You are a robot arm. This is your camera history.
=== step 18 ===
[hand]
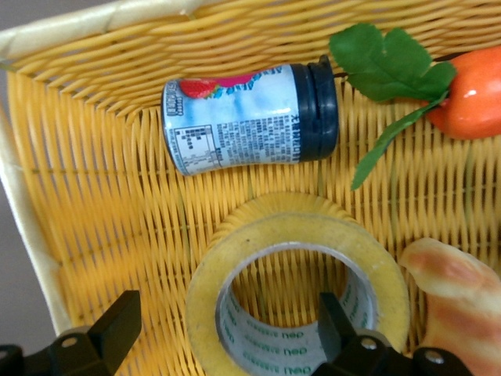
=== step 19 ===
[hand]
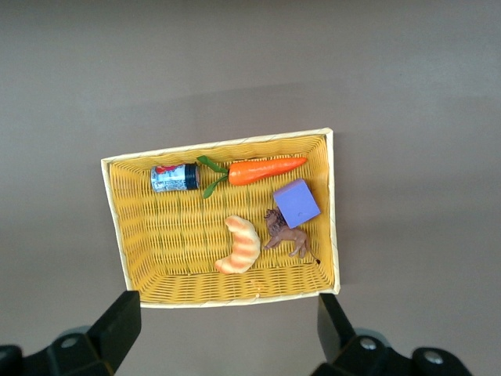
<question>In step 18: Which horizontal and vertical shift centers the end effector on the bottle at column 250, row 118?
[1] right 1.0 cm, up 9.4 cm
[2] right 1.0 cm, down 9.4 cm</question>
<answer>[1]</answer>
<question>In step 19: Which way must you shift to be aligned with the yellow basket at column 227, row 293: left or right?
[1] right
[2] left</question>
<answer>[2]</answer>
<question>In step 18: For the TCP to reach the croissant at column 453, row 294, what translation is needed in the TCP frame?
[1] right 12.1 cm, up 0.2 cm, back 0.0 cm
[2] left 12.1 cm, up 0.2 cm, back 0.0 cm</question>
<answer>[1]</answer>
